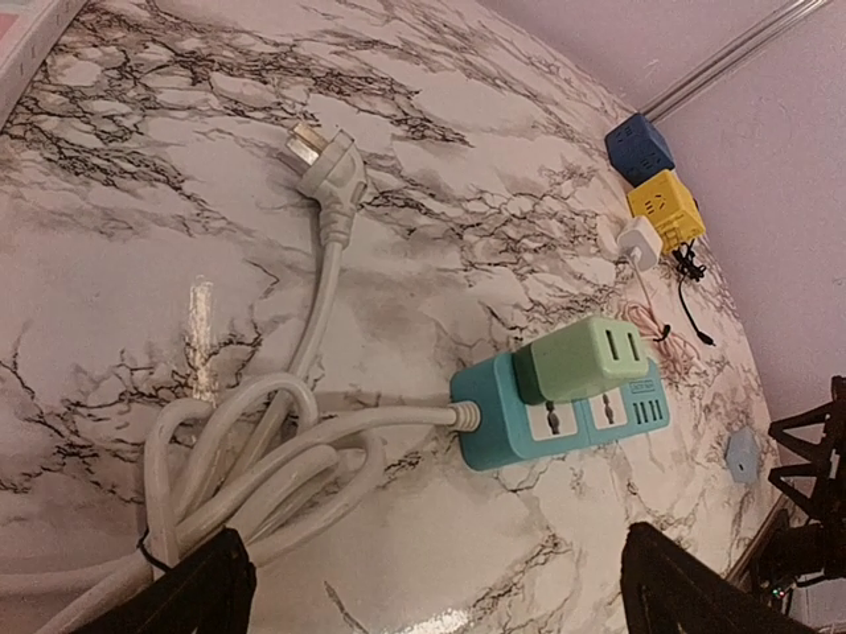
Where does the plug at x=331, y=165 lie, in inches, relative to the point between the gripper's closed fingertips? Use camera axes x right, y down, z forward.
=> (-1.7, -4.8, 3.4)
